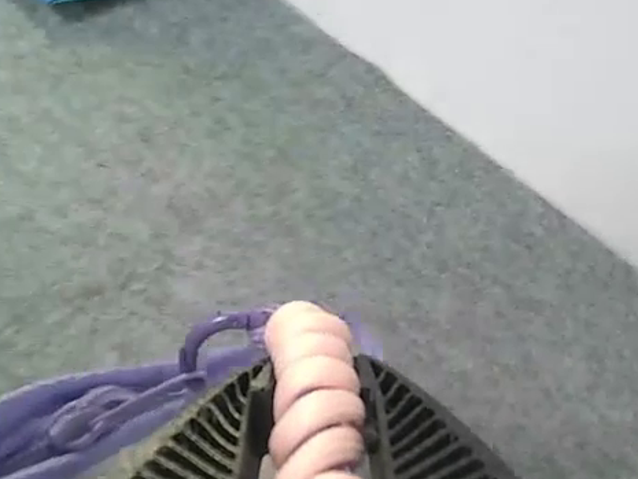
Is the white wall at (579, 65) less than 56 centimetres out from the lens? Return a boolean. True
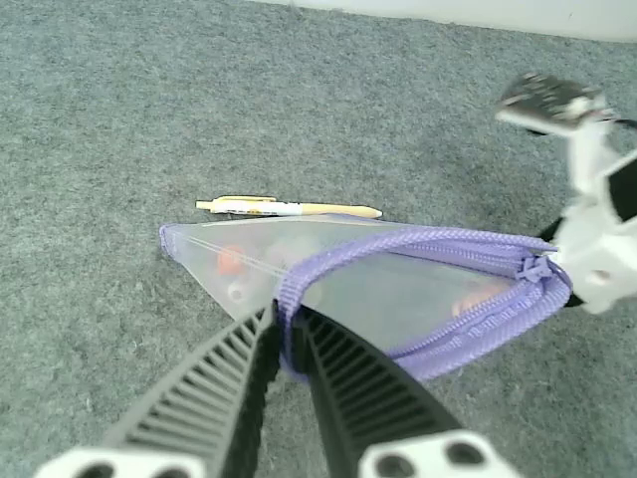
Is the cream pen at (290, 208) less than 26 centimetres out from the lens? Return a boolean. False
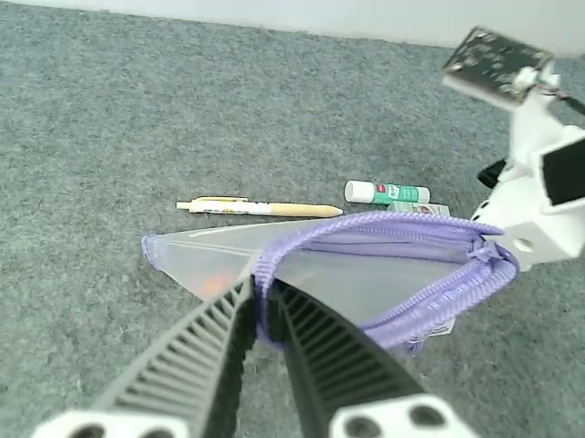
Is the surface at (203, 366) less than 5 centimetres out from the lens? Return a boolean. False
